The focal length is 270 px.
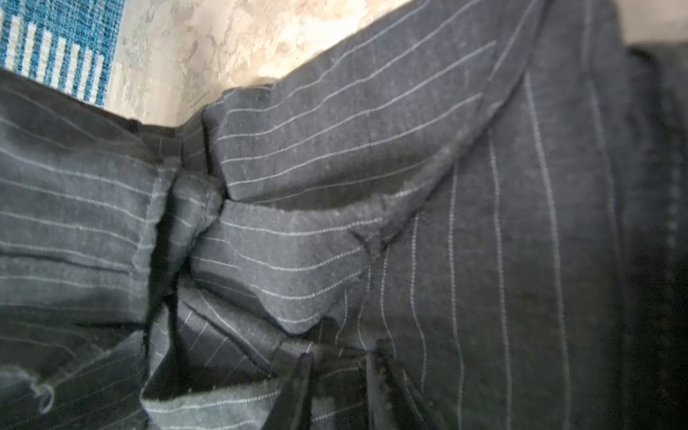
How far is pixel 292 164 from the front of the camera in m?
0.12

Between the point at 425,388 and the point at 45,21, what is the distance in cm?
58.0

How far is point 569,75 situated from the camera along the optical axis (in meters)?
0.07

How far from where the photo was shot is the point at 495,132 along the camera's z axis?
3.06 inches

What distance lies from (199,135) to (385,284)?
0.445ft

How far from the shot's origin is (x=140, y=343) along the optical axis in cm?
13.5

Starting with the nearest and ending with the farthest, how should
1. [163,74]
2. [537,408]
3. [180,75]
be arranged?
[537,408], [180,75], [163,74]

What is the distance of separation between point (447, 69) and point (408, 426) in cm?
9.3

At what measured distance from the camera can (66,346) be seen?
4.66 inches

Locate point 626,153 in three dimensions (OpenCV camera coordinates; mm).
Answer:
(65, -13, 62)

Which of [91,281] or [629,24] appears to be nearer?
[629,24]

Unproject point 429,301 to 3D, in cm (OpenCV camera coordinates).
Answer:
(2.6, 2.5, 8.3)

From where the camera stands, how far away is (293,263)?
0.10m

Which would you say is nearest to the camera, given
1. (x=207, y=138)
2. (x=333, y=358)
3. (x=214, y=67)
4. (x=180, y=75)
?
(x=333, y=358)

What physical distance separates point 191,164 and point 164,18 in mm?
201

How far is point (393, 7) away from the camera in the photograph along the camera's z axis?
4.35 inches

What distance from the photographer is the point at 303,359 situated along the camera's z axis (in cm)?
8.6

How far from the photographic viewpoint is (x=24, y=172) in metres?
0.10

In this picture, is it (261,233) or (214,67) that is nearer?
(261,233)

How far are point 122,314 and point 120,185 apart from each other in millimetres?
60

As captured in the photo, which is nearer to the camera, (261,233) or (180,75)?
(261,233)

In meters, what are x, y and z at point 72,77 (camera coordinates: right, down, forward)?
(-0.396, -0.187, 0.388)
